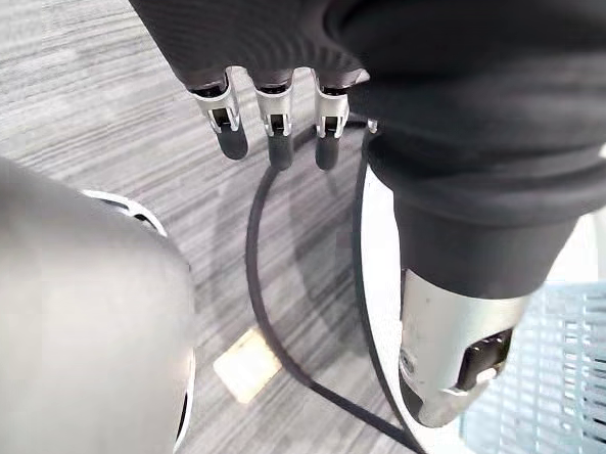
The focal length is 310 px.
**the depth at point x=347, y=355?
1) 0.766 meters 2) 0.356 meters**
1) 0.766 meters

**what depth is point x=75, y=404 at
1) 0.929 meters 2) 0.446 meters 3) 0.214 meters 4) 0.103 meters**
4) 0.103 meters

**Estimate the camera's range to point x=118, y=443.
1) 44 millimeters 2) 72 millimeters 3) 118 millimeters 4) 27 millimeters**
3) 118 millimeters

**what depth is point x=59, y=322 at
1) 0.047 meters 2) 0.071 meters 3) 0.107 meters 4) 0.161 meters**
3) 0.107 meters

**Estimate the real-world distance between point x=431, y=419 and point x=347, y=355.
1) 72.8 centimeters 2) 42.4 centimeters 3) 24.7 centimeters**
1) 72.8 centimeters

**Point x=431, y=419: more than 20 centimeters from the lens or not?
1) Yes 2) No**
2) No

